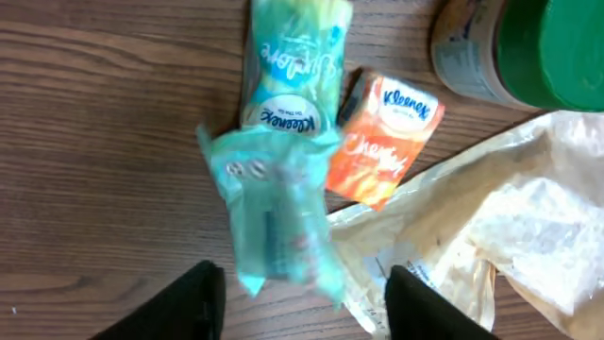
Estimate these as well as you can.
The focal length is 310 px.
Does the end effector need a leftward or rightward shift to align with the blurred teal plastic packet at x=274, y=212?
left
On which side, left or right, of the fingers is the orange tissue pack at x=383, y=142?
right
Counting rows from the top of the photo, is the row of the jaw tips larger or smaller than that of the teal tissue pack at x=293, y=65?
larger
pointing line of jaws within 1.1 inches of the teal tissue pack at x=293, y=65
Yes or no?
no
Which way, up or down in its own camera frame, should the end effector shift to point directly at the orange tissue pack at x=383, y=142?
up
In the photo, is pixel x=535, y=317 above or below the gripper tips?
below
